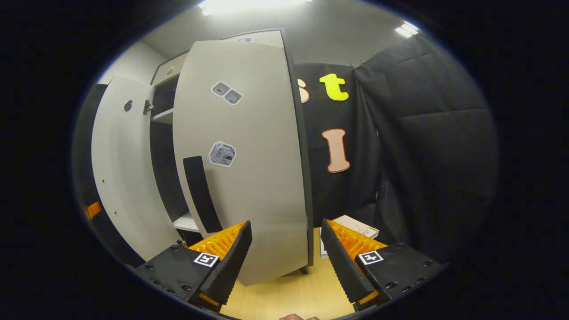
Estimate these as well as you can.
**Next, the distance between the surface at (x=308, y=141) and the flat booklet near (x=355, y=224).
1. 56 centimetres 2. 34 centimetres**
1. 56 centimetres

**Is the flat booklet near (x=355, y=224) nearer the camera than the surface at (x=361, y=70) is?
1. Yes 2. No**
1. Yes

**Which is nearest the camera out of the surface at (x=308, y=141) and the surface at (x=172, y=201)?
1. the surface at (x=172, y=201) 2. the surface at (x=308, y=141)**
1. the surface at (x=172, y=201)

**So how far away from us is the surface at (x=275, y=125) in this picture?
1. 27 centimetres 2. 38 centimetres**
1. 27 centimetres

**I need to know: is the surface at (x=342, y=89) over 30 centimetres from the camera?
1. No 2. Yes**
2. Yes

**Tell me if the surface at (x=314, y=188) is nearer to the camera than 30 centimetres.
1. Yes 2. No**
2. No

